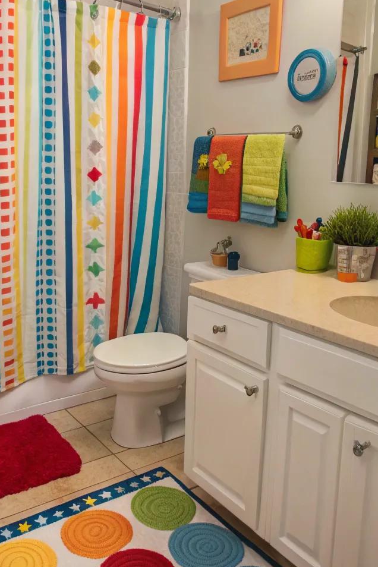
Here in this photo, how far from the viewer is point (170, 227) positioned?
105 inches

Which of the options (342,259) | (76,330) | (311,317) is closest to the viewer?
(311,317)

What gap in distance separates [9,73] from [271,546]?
6.41 ft

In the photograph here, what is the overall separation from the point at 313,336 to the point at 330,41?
42.0 inches

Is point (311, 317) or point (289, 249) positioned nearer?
point (311, 317)

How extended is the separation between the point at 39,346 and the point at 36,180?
750 mm

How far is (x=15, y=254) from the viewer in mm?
2226

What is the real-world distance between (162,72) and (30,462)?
5.97 ft

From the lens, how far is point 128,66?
2.39 m

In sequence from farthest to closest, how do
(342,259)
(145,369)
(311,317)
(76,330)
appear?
(76,330) → (145,369) → (342,259) → (311,317)

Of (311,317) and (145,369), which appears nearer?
(311,317)

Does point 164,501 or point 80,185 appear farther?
point 80,185

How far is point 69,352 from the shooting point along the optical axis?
248 centimetres

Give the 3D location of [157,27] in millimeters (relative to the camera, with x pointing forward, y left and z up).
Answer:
(2420, 148, 1185)

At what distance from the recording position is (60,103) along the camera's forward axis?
7.31 ft

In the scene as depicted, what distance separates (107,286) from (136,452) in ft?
2.60

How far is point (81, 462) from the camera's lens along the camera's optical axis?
210 cm

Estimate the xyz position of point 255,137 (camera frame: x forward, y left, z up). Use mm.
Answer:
(2052, -252, 561)

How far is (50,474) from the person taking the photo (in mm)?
2001

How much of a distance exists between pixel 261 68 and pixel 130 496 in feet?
5.46

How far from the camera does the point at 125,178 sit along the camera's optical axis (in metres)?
2.49

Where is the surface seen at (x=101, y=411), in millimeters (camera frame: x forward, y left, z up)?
(2528, 419, -607)

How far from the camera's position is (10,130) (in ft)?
6.88
